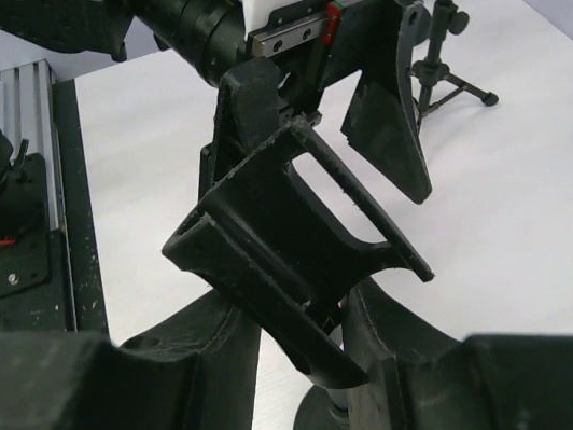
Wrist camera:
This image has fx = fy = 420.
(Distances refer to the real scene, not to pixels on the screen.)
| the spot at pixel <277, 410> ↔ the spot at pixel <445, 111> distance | 41.0 centimetres |
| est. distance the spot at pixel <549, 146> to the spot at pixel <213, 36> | 44.7 centimetres |
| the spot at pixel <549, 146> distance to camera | 49.1 centimetres |
